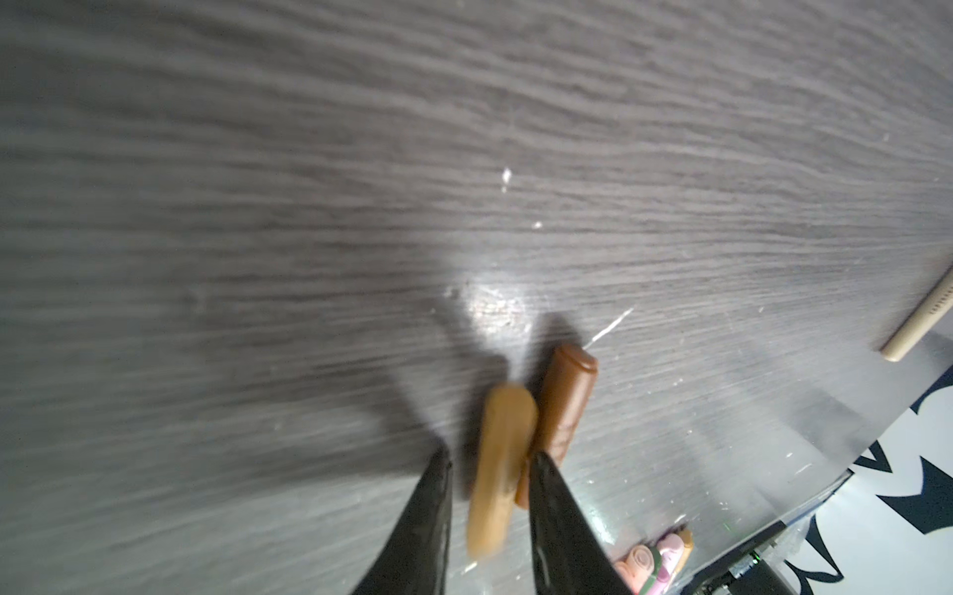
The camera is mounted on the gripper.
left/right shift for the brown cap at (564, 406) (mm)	right 21
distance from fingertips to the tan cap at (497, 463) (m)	0.009
